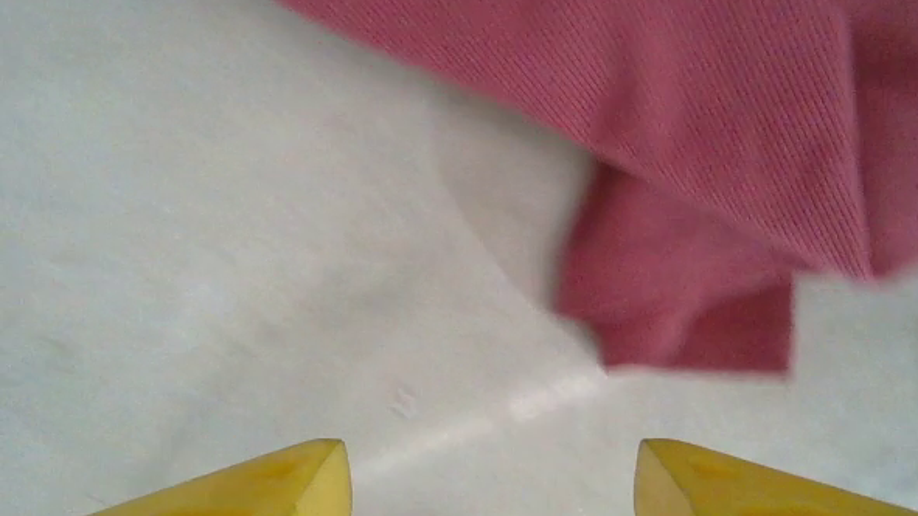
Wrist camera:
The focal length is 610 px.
Lining my fingers up with the red cloth near (771, 72) takes a sideways move of 2.8 inches to the right.
In the wrist camera image, the vertical offset of the red cloth near (771, 72) from the gripper's pointing line is 1.7 inches up.
